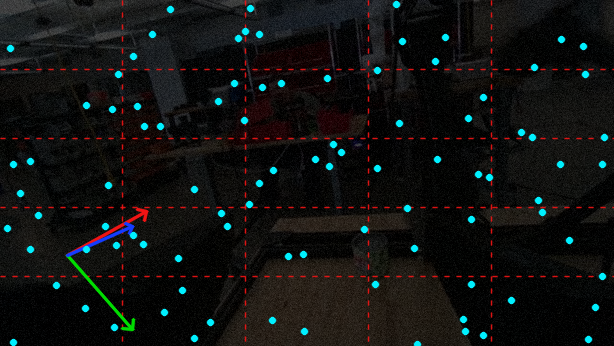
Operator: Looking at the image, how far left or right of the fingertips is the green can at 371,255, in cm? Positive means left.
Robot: -9.4
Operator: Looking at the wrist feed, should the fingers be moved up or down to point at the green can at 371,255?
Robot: down
